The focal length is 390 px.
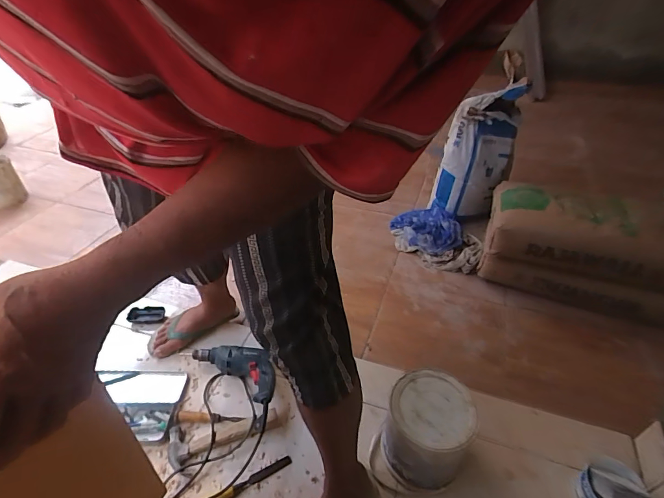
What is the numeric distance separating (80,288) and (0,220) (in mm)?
1879

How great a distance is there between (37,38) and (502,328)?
1.293 metres

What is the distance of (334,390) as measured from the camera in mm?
602

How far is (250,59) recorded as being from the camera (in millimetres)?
198

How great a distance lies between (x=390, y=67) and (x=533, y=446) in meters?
0.984

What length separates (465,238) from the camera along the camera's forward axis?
154.0 cm

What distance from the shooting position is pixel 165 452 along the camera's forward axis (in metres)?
0.899

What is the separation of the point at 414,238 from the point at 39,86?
4.370 ft

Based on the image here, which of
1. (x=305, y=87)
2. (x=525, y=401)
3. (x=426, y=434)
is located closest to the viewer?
(x=305, y=87)

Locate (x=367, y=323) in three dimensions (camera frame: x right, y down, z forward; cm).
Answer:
(11.2, 23.8, 124.0)

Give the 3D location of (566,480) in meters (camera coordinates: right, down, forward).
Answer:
(0.505, 0.498, 0.841)

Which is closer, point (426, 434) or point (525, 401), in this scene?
point (426, 434)

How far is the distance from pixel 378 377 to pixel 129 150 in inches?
30.92

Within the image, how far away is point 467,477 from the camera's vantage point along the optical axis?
860mm

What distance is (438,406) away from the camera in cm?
79.2

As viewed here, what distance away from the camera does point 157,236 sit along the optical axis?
323 mm

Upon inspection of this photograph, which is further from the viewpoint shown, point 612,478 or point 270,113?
point 612,478

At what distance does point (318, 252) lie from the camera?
524 mm

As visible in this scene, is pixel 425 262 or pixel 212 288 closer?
pixel 212 288

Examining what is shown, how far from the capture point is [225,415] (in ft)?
3.155

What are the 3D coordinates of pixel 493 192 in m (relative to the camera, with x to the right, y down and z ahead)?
(0.632, -0.222, 1.525)

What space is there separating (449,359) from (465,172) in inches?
31.73

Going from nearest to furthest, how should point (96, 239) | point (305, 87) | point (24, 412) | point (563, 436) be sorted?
1. point (305, 87)
2. point (24, 412)
3. point (563, 436)
4. point (96, 239)
